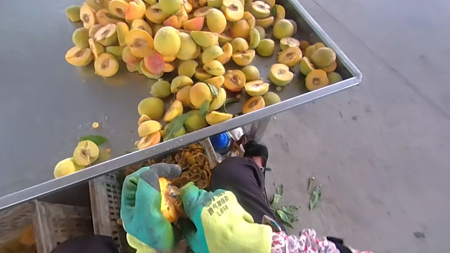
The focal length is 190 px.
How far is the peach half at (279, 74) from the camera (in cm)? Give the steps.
Endpoints: (268, 74), (293, 74)
True size ≈ 7.2 cm
Apparent size = 293 - 268 = 25 px
Depth = focal length * true size / apparent size = 190 * 7.2 / 25 = 54.7 cm
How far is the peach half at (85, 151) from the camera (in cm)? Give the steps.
Endpoints: (73, 153), (99, 153)
True size ≈ 6.0 cm
Apparent size = 99 - 73 = 26 px
Depth = focal length * true size / apparent size = 190 * 6.0 / 26 = 43.8 cm
